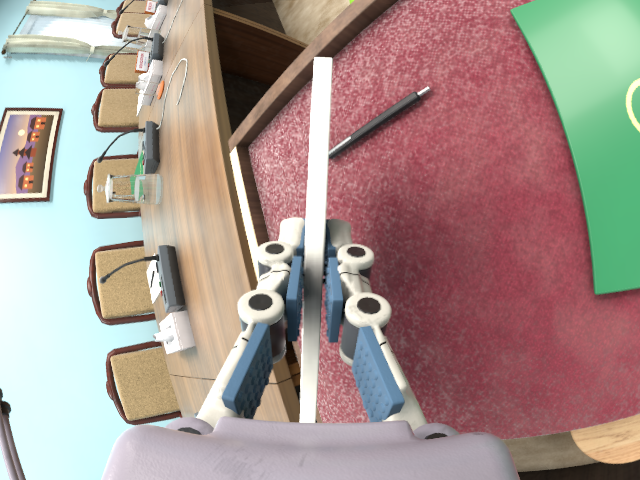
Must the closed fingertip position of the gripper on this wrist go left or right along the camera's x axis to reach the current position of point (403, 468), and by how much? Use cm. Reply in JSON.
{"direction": "right", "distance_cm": 1.6}

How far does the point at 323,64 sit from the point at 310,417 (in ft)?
0.540

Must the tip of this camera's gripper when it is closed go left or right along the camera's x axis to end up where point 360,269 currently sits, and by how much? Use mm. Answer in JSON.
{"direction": "right", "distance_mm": 18}

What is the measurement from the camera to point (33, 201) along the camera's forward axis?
175.9 cm

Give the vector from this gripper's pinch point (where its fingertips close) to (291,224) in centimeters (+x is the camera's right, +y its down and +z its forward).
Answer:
(-1.1, -1.5, 0.0)

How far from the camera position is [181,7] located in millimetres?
990

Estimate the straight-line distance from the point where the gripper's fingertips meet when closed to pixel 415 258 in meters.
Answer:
0.151

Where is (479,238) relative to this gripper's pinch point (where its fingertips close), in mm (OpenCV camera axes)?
(128, -9, 79)

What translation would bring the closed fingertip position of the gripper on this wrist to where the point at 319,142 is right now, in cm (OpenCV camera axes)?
(0.2, -4.7, -2.0)

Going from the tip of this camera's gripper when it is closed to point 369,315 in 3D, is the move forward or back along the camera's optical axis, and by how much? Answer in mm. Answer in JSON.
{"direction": "back", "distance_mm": 49}

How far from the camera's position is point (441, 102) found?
232 millimetres

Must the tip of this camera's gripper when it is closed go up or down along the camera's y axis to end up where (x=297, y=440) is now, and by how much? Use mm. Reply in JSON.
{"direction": "down", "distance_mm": 28}

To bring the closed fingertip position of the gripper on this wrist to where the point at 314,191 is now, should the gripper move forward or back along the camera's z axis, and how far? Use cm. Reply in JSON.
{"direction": "back", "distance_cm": 1.8}

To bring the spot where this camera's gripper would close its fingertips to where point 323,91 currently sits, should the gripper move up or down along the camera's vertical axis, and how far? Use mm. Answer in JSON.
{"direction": "up", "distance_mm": 70}

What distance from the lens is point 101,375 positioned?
1768 millimetres

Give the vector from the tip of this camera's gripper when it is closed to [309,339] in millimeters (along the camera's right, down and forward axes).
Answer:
(-2, 36, -10)

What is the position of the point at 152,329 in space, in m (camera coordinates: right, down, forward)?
(-1.391, 0.743, 2.200)

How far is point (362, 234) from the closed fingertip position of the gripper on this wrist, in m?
0.171
